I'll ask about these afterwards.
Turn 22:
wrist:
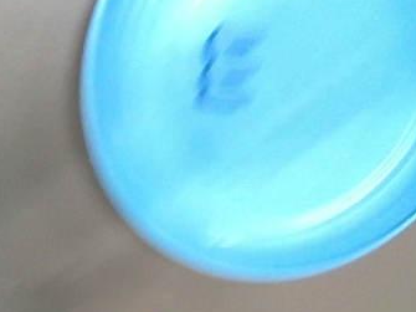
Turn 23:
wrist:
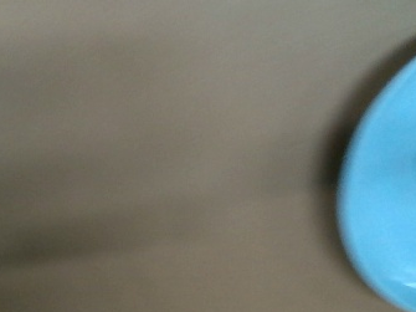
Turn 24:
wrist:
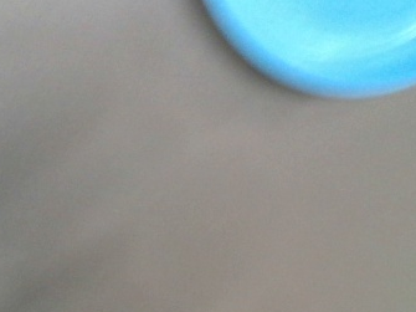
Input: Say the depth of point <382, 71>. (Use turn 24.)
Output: roughly 11.1in
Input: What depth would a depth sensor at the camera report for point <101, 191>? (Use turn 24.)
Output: roughly 11.4in
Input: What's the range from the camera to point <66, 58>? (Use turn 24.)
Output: roughly 10.1in
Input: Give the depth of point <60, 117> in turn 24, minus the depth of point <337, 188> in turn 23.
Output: -2.2in
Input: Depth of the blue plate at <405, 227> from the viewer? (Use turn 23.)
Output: roughly 12.9in
